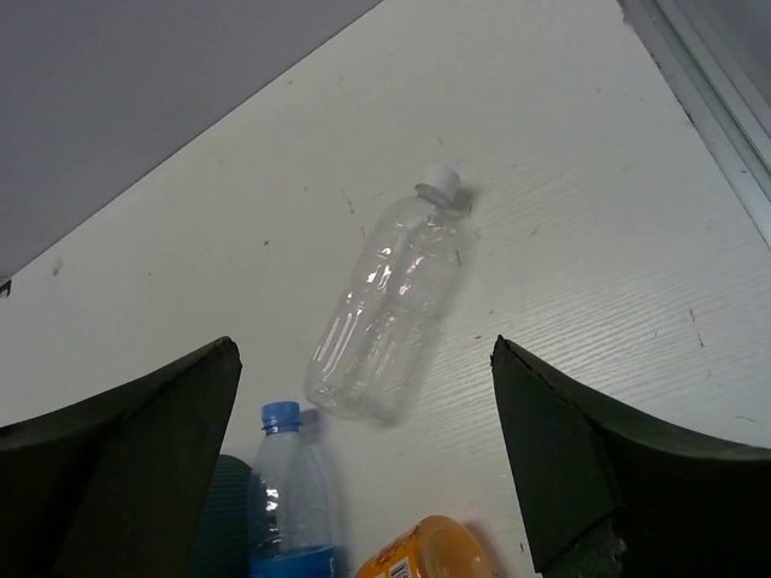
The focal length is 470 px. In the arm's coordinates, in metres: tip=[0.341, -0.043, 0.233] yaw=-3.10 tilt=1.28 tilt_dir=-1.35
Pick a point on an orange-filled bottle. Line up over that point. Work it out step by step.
Orange-filled bottle: at (437, 548)
Going straight down, the gripper lands at: (541, 410)
Gap right in the image ≈ -0.059 m
Gap up in the image ≈ -0.086 m
Image right, in the arm's axes = (cos(yaw), sin(yaw)) = (cos(-3.10), sin(-3.10)) = (-0.999, -0.042)
Image up, in the arm's axes = (-sin(yaw), cos(yaw)) = (0.042, -0.999)
Move = gap right · image right + gap up · image up = -0.059 · (-0.999, -0.042) + (-0.086) · (0.042, -0.999) = (0.055, 0.088) m
Target = tip + move = (0.341, -0.043) + (0.055, 0.088) = (0.396, 0.045) m
Distance to move = √(0.055² + 0.088²) = 0.104 m
Lined up already (within 0.02 m)? 0.104 ≥ 0.02, so no
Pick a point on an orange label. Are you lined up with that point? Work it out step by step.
Orange label: at (394, 560)
Going straight down, the gripper lands at: (541, 410)
Gap right in the image ≈ -0.081 m
Gap up in the image ≈ -0.092 m
Image right, in the arm's axes = (cos(yaw), sin(yaw)) = (cos(-3.10), sin(-3.10)) = (-0.999, -0.042)
Image up, in the arm's axes = (-sin(yaw), cos(yaw)) = (0.042, -0.999)
Move = gap right · image right + gap up · image up = -0.081 · (-0.999, -0.042) + (-0.092) · (0.042, -0.999) = (0.077, 0.095) m
Target = tip + move = (0.341, -0.043) + (0.077, 0.095) = (0.418, 0.052) m
Distance to move = √(0.077² + 0.095²) = 0.122 m
Lined up (within 0.02 m)? 0.122 ≥ 0.02, so no
